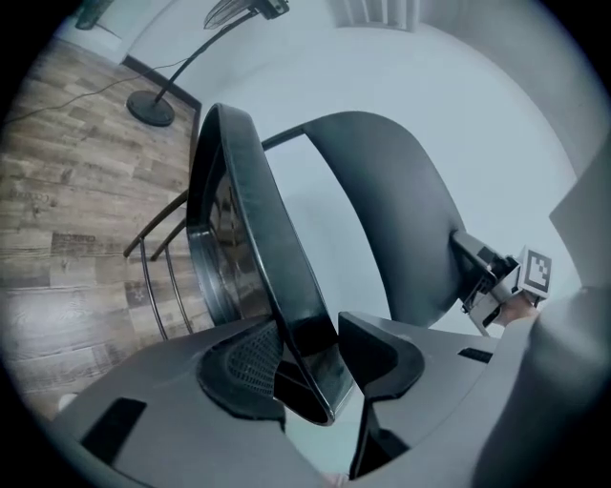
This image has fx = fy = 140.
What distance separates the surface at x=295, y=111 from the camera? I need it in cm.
53.2 centimetres.
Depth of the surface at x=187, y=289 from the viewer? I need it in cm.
54.3 centimetres.
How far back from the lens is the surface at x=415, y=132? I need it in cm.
37.5 centimetres.
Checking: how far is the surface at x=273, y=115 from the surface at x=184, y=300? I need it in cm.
97.9 centimetres.
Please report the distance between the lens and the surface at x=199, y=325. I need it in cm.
51.5 centimetres.
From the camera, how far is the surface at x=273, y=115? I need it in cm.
57.0 centimetres.
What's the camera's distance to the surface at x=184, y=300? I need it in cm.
51.2 centimetres.
